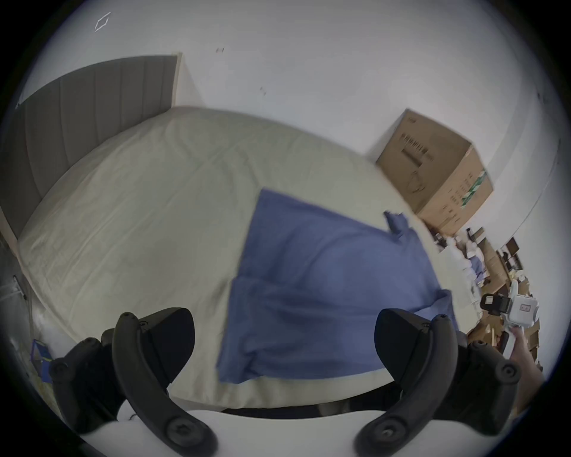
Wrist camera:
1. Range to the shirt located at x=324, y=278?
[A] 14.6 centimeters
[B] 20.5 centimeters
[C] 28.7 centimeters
C
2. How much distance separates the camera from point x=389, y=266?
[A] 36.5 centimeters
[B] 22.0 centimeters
A
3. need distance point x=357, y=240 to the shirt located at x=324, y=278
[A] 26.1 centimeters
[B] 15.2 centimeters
B
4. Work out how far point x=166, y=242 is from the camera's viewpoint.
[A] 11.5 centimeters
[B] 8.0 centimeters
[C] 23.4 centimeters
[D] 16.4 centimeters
C
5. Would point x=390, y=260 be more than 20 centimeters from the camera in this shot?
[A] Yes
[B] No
A
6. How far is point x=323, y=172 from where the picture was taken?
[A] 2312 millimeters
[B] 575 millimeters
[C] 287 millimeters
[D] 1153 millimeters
B
